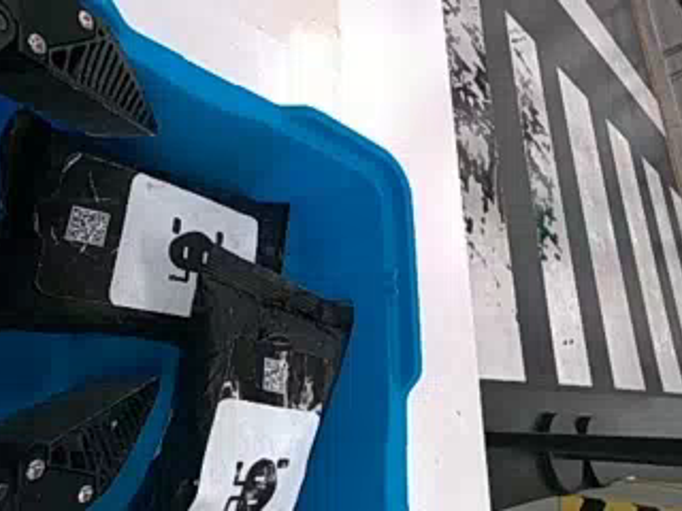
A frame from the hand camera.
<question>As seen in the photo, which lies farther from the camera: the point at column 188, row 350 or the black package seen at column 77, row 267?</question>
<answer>The point at column 188, row 350 is the more distant one.</answer>
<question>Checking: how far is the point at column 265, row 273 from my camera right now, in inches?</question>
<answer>The depth is 8.1 in.</answer>
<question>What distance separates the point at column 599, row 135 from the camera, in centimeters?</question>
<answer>Approximately 369.3 cm.</answer>
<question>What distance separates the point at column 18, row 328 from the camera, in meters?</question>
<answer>Close to 0.162 m.</answer>
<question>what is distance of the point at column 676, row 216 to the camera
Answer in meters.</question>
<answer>That's 5.009 m.</answer>
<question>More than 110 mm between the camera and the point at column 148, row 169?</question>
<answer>yes</answer>
